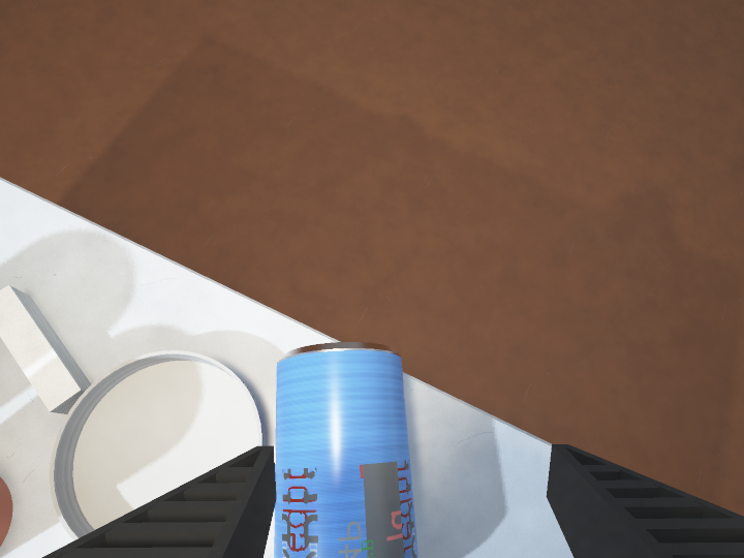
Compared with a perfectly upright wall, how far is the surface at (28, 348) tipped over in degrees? 90
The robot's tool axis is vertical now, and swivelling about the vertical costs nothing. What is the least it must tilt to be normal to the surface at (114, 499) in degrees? 0
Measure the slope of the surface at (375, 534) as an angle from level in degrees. 19
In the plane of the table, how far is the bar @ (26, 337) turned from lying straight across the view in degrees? 48
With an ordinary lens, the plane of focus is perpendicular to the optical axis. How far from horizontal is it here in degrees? 22
